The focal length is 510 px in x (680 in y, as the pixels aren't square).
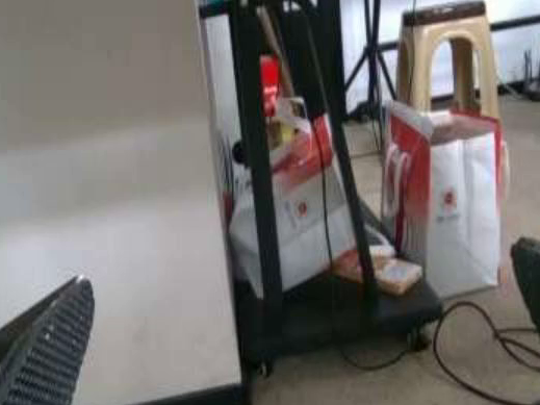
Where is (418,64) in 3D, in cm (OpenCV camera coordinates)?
(55.3, -38.3, 192.1)

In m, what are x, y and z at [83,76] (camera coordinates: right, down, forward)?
(-0.294, -0.148, 0.798)

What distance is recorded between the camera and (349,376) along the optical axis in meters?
0.999

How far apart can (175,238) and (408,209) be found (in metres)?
0.603

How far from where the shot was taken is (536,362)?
960mm

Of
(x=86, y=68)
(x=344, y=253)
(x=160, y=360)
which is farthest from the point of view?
(x=344, y=253)

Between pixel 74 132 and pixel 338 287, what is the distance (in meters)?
0.611

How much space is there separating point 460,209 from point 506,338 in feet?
0.765

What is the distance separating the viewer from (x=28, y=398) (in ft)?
0.274

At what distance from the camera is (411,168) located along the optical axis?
1.193m

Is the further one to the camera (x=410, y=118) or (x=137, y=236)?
(x=410, y=118)

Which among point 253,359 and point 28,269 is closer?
point 28,269

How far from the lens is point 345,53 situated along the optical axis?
287.2 centimetres

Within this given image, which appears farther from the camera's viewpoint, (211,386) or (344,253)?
(344,253)

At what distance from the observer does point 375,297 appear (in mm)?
1078

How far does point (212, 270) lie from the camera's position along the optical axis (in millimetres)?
890

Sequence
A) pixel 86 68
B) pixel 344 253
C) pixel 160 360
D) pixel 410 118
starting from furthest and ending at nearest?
pixel 410 118 → pixel 344 253 → pixel 160 360 → pixel 86 68

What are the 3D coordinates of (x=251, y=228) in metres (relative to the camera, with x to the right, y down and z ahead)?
(-0.040, 0.043, 1.068)

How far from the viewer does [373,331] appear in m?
1.018

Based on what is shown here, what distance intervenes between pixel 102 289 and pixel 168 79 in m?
0.296

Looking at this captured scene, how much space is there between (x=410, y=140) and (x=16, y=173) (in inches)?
33.53

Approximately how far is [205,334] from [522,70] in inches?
109.25

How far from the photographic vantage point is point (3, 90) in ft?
2.588
